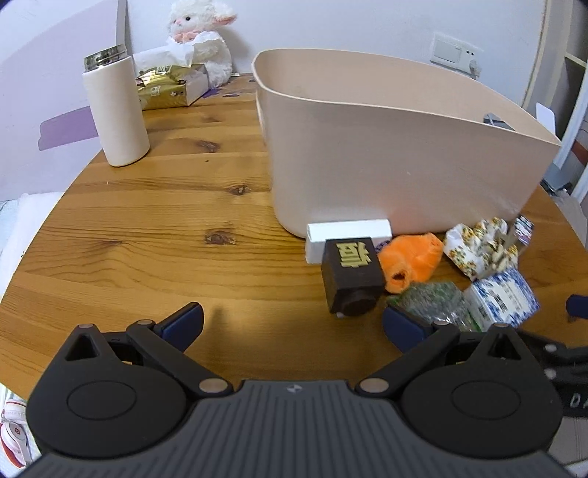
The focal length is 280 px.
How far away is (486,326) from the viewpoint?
155mm

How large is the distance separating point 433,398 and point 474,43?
85.3cm

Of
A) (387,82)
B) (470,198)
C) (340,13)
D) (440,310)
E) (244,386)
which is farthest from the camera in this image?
(340,13)

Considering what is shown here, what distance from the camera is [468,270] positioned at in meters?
0.19

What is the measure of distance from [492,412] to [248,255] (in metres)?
0.19

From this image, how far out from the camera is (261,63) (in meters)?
0.23

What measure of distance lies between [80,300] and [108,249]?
56mm

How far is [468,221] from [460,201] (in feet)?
0.12

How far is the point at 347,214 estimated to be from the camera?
19.0 centimetres

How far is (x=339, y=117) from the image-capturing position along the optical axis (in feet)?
0.42

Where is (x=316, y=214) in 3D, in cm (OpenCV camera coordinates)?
(1.5, -1.7, 18.8)

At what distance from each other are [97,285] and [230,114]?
32.5cm

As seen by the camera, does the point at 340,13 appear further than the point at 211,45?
Yes

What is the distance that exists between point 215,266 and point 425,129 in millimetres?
171

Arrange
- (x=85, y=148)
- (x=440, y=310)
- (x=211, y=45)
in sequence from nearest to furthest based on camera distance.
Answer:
(x=440, y=310) < (x=211, y=45) < (x=85, y=148)

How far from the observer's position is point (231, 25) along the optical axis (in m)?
0.49

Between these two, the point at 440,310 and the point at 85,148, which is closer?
the point at 440,310

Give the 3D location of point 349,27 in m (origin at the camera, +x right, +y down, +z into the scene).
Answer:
(0.129, -0.507, 0.504)

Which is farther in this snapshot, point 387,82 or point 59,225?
point 387,82

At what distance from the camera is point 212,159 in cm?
30.2

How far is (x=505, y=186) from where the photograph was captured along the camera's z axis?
180mm

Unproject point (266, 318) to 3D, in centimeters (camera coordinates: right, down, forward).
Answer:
(-1.9, 5.2, 17.4)

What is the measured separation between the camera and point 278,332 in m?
0.17
